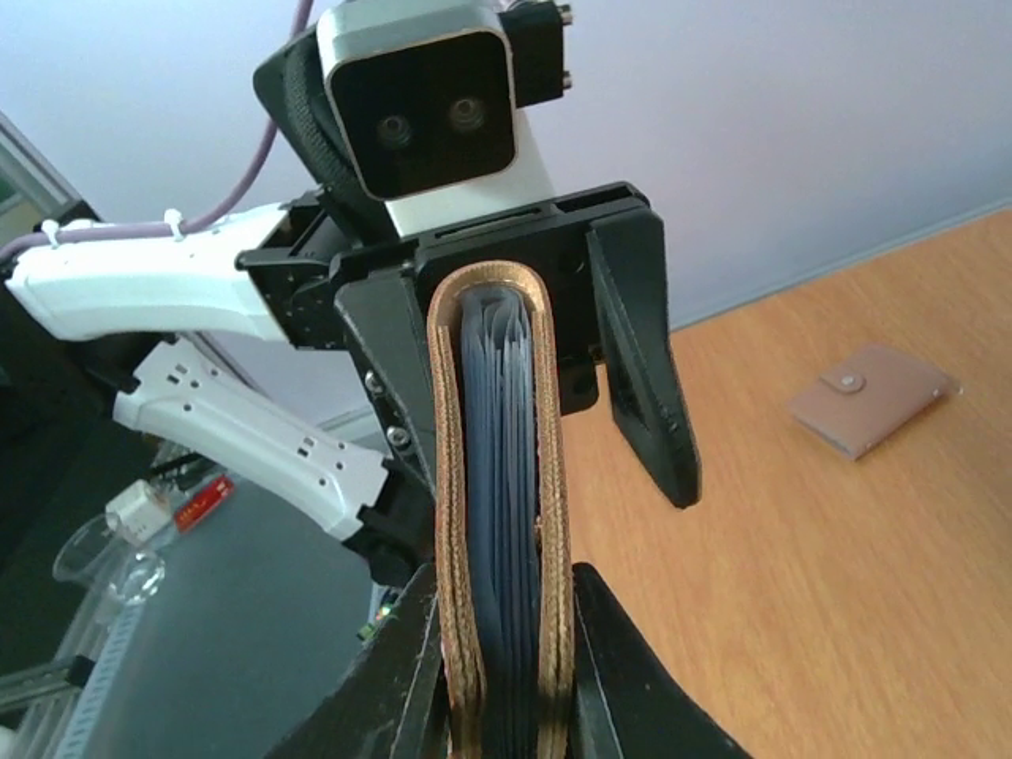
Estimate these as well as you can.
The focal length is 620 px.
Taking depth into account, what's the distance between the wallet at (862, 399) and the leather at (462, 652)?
551 millimeters
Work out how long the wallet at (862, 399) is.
112 millimeters
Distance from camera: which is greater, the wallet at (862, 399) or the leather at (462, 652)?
the wallet
